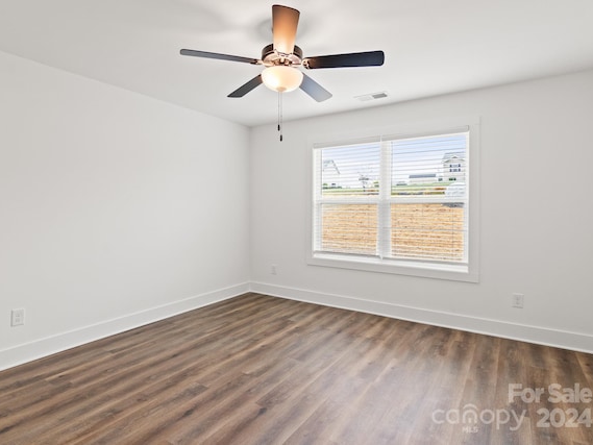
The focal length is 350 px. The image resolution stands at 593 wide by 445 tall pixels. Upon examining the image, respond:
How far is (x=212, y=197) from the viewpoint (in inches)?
180

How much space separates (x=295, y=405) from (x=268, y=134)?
3.73 m

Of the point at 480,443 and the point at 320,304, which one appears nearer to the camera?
the point at 480,443

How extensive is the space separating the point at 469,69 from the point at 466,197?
128 centimetres

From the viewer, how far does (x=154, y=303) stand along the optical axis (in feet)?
12.6

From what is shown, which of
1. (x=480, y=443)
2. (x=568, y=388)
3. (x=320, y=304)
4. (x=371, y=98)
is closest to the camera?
(x=480, y=443)

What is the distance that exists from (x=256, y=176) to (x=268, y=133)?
641 mm

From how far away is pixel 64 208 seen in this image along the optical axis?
3000mm

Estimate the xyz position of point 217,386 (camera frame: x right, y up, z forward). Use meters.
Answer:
(-0.57, -1.16, 2.44)

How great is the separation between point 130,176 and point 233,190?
160cm

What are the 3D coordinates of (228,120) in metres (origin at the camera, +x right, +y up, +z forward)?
(-0.94, 1.41, 4.73)

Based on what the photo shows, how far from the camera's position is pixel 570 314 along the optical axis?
10.5 ft

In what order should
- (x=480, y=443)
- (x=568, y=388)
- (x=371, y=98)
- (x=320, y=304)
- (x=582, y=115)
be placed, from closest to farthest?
(x=480, y=443) → (x=568, y=388) → (x=582, y=115) → (x=371, y=98) → (x=320, y=304)

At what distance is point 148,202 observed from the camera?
375 cm

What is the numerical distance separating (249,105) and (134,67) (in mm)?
1391

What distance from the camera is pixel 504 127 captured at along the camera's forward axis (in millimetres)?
3463

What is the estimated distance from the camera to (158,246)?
388 cm

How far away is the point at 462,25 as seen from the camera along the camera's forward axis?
7.64 ft

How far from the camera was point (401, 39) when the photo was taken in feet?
8.23

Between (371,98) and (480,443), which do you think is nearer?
(480,443)

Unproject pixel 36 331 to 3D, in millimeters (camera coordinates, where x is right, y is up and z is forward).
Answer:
(-2182, -919, 2822)

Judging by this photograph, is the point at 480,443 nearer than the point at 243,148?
Yes

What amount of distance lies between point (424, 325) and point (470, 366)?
98 centimetres
